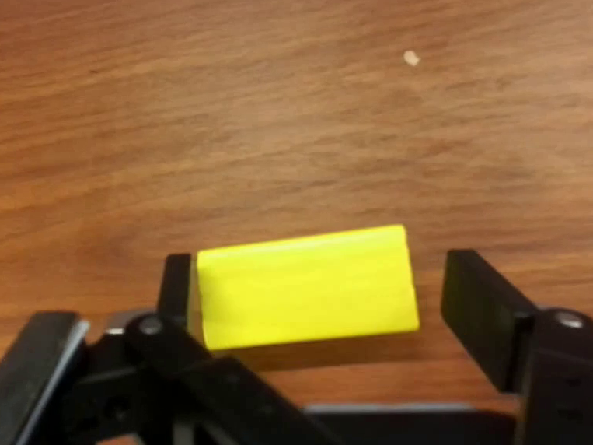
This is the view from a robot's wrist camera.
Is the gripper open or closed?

The gripper is open.

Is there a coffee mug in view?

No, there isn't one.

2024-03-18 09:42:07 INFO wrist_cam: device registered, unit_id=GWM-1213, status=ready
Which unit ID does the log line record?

GWM-1213

is the block at <308, 290> further away than 30 centimeters from cam

no

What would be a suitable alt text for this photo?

A bright yellow block sits on a wooden surface between the dark fingers of a gripper.

